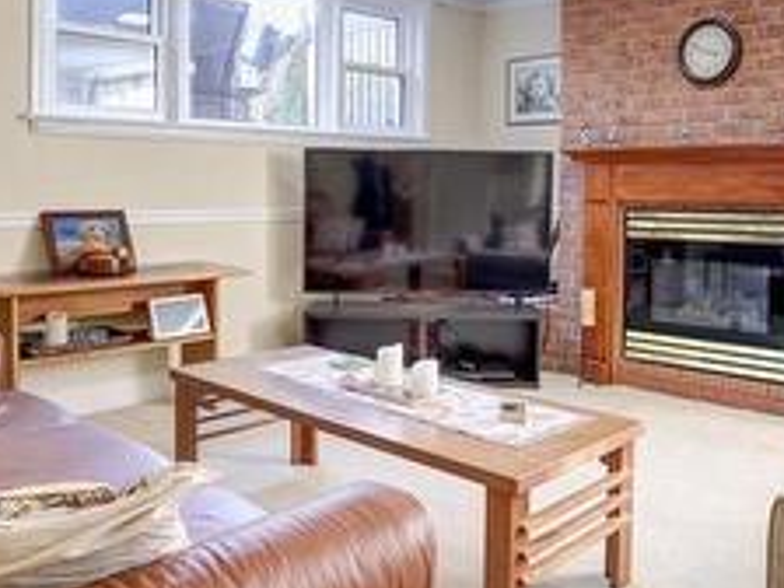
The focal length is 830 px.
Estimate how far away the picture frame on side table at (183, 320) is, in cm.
362.9
